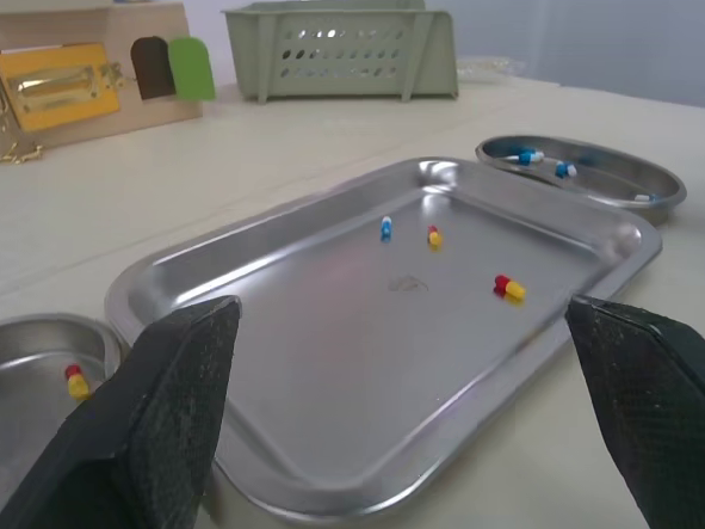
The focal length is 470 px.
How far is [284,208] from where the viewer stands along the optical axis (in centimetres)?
32.9

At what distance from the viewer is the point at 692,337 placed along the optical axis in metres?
0.072

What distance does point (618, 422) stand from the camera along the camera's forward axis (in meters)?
0.080

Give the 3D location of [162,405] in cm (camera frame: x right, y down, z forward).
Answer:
(-2.6, 1.9, 6.4)

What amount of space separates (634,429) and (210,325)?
7.5 cm

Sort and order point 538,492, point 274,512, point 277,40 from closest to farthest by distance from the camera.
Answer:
point 274,512, point 538,492, point 277,40

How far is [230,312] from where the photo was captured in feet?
0.319

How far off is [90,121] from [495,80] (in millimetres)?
602

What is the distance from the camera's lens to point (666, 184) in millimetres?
373

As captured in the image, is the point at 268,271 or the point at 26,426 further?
the point at 268,271

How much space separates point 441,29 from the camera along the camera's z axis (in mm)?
604

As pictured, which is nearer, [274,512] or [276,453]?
[274,512]

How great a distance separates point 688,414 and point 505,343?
19.1cm

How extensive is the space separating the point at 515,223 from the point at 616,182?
135 mm

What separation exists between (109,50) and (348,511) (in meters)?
0.541

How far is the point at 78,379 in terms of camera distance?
8.64 inches

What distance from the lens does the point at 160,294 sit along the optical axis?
0.888ft

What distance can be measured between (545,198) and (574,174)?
4.27 inches

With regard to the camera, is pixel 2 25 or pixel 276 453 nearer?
pixel 276 453

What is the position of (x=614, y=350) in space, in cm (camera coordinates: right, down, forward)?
(4.7, 1.5, 8.3)

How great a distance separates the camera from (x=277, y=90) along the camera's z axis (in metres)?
0.657

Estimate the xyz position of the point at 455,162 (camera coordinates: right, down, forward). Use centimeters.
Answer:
(8.7, -8.6, 39.7)

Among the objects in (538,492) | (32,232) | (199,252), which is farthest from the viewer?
(32,232)
